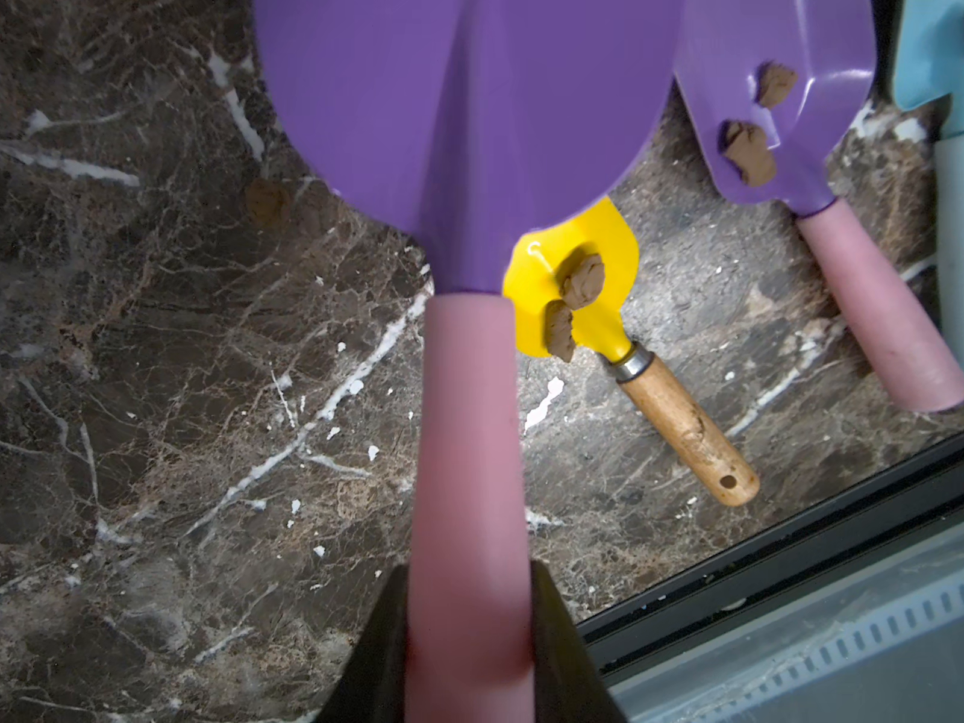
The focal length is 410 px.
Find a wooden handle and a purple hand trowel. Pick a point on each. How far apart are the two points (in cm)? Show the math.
Wooden handle: pixel (657, 393), depth ~ 18.6 cm
Purple hand trowel: pixel (472, 116), depth ~ 7.3 cm
Gap in the image plane ~ 10.5 cm
Depth gap = 18.6 - 7.3 = 11.3 cm
Straight-line distance = sqrt(gap in the image plane**2 + depth gap**2) = sqrt(10.5**2 + 11.3**2) = 15.4 cm
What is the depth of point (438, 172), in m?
0.08
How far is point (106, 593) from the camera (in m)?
0.24
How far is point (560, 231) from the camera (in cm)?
18.0
